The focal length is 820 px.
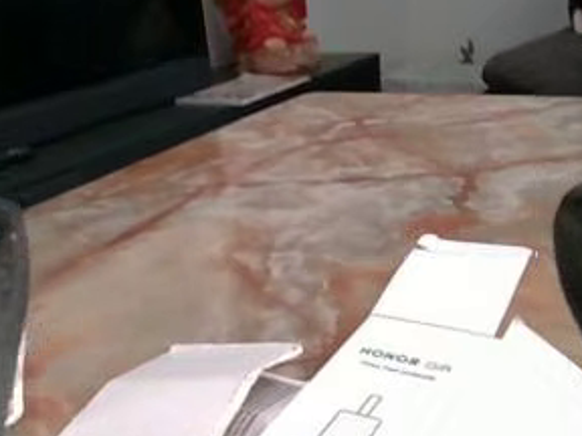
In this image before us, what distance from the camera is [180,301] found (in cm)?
51.2

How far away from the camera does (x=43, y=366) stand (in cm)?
44.7

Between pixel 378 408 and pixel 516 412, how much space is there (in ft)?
0.184

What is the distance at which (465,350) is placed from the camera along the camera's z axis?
0.355m

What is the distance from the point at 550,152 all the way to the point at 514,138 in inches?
2.24

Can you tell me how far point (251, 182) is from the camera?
73.3 centimetres

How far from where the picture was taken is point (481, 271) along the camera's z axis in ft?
1.351

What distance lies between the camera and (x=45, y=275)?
574 millimetres

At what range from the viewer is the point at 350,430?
306mm

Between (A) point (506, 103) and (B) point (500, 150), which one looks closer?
(B) point (500, 150)

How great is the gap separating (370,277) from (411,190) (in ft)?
0.551

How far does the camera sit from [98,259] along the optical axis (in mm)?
594

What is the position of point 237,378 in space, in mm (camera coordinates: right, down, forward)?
(-25, 74, 368)

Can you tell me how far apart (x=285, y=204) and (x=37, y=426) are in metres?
0.326

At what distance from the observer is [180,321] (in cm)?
48.4

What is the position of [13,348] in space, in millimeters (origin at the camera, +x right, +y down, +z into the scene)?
(-32, 15, 89)

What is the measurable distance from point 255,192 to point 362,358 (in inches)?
14.32

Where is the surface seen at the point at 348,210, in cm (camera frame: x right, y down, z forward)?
(4.3, -0.5, 63.8)
